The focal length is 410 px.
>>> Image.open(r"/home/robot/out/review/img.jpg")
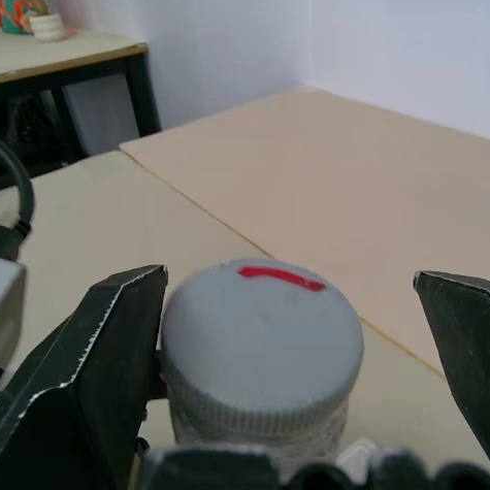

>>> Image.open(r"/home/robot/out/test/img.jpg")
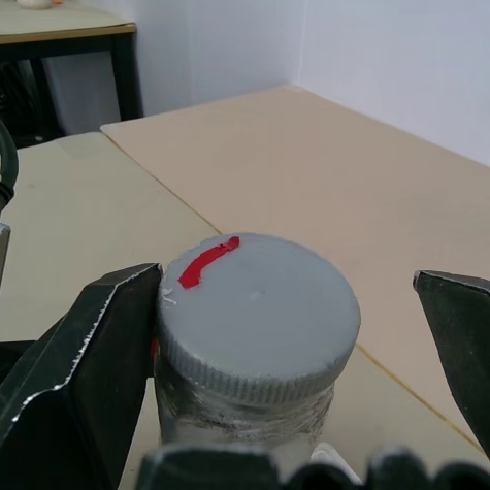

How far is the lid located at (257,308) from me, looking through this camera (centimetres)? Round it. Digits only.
8

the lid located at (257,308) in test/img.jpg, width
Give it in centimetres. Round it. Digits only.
4

